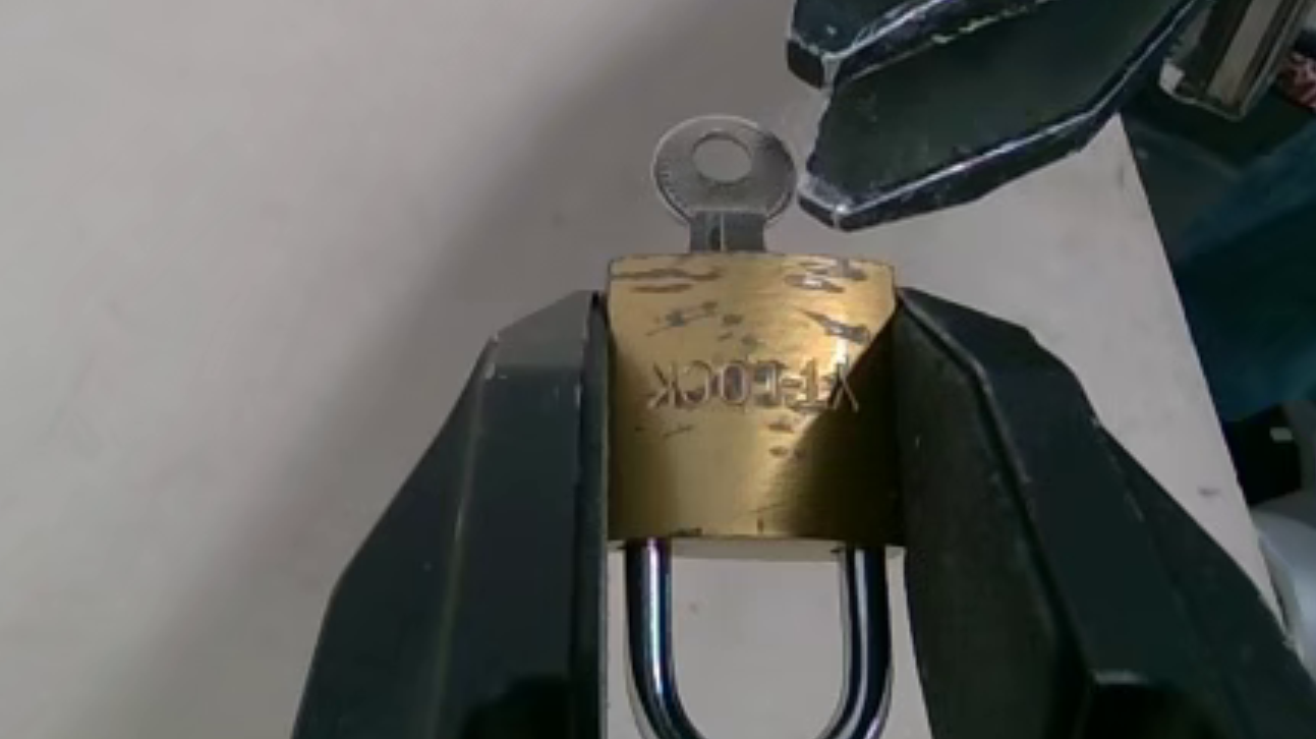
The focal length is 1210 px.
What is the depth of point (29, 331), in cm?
21.2
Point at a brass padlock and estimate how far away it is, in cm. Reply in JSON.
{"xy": [749, 395], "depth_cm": 9.1}
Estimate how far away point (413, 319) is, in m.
0.233
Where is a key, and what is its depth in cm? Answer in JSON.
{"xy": [725, 175], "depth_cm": 10.5}
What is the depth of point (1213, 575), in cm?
6.5
